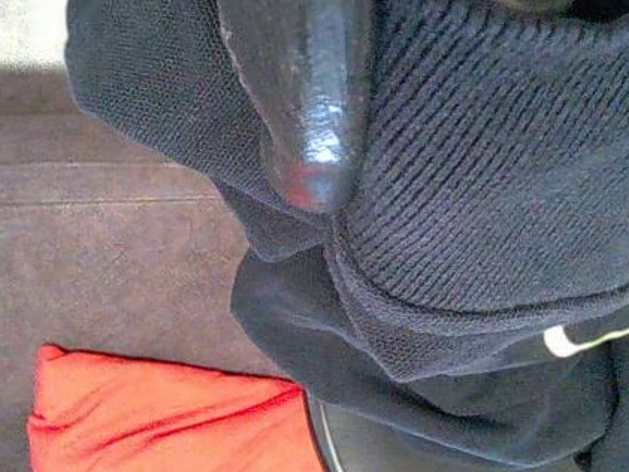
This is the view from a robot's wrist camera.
> What's the distance from my viewpoint to the spot at (41,359)?
Approx. 55.6 centimeters.
> How much extra depth does the spot at (329,371) have over the spot at (532,236)?
Approx. 13.3 centimeters.
> Could you estimate how far the spot at (317,369) is from the camera?
Approx. 20.8 centimeters.
> The spot at (383,178) is how far from the camera?
Approx. 6.8 centimeters.
> 9 centimeters: is the spot at (504,445) farther than that from the camera? Write 1 for yes and 0 for no.
1
> Is distance camera to the spot at (197,262) smaller than 43 centimeters? Write 1 for yes and 0 for no.
0
